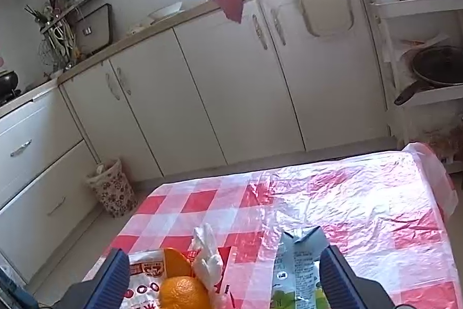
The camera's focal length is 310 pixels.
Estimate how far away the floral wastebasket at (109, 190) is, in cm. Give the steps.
Real size ≈ 19.7 cm
Endpoints: (95, 197), (130, 182)
Apparent size = √((130 - 95)² + (197 - 182)²) = 38 px
Depth = focal length × real size / apparent size = 310 × 19.7 / 38 = 160.7 cm
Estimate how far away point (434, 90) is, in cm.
76.1
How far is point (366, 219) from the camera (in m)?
0.35
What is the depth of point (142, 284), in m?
0.29
